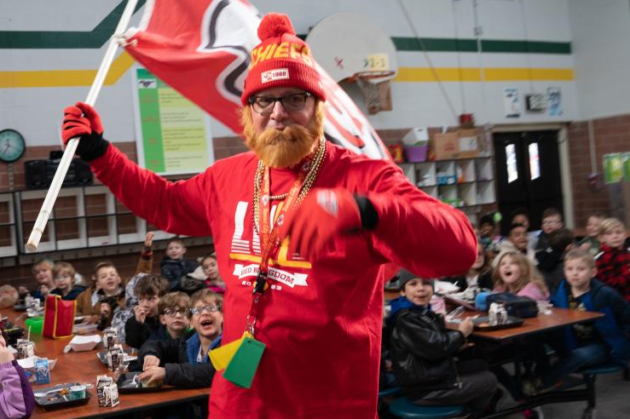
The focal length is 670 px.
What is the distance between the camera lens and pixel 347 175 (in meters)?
1.75

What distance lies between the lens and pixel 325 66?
30.1 ft

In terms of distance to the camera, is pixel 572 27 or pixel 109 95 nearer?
pixel 109 95

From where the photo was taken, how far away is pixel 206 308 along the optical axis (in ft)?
11.9

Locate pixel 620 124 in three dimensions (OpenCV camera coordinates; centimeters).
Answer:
(489, -136, 1104)

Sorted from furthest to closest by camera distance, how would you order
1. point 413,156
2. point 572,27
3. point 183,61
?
1. point 572,27
2. point 413,156
3. point 183,61

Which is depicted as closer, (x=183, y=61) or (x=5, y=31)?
(x=183, y=61)

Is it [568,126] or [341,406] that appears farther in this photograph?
[568,126]

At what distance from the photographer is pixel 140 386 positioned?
10.6 feet

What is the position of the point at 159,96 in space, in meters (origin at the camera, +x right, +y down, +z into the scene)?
(-1.97, -1.43, 8.45)

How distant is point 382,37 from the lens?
31.3 feet

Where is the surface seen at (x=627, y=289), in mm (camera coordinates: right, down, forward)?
(2464, 630, 5448)

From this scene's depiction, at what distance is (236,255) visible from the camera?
181cm

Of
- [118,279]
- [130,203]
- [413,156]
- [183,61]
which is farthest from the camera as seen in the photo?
[413,156]

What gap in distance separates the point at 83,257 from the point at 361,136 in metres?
6.14

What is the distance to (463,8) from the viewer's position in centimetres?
1072

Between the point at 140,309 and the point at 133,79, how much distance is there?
183 inches

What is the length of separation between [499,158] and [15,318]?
7.89 meters

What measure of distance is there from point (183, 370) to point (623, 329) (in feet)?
10.1

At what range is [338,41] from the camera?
915 cm

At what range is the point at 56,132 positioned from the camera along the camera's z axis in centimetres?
794

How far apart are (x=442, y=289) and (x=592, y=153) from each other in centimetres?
696

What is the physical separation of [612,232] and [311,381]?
14.8 ft
